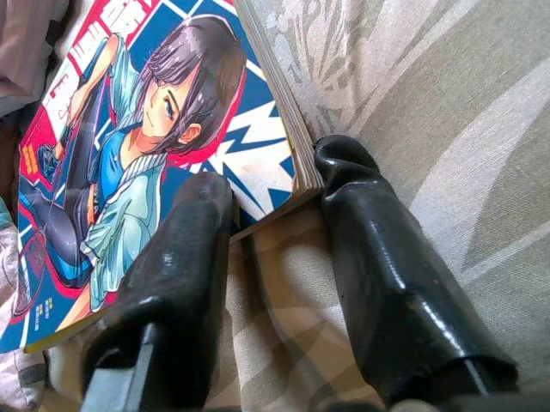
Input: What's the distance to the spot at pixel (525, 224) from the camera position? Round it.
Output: About 3 inches.
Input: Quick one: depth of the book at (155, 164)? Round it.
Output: About 5 inches.
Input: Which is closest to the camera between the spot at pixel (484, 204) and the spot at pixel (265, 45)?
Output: The spot at pixel (484, 204).
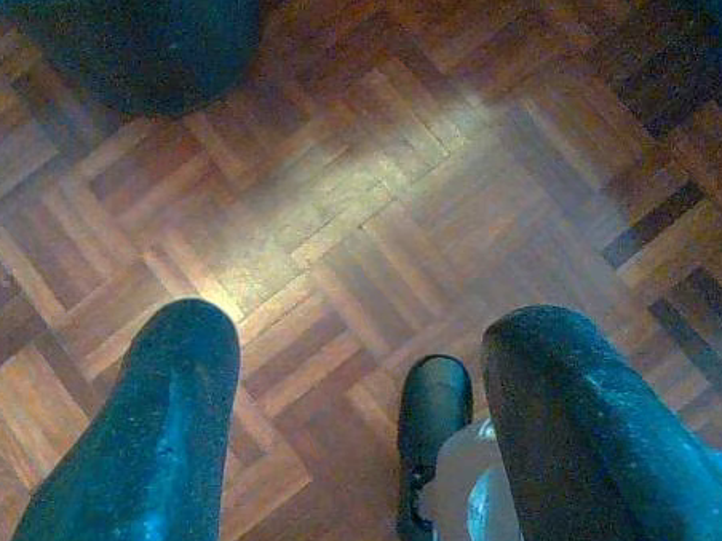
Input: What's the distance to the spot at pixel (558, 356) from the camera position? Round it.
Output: About 3 inches.
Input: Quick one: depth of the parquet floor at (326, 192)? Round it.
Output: About 27 inches.
